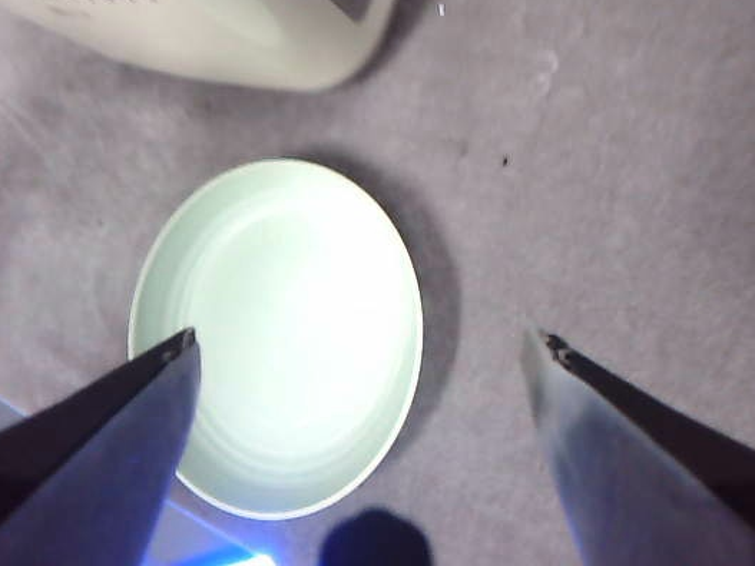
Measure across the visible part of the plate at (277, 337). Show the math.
True span ≈ 19.9 cm
Edges: (215, 177), (346, 495)
Apparent span = sqrt((346 - 215)^2 + (495 - 177)^2) = 344 px
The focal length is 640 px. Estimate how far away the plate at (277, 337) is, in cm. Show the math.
Distance = focal length * true span / apparent span = 640 * 19.9 / 344 = 37.0 cm
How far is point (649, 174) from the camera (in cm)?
31.3
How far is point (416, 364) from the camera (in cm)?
32.1
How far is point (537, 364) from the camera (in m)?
0.122
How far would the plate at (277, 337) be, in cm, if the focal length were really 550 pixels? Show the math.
Distance = focal length * true span / apparent span = 550 * 19.9 / 344 = 31.8 cm
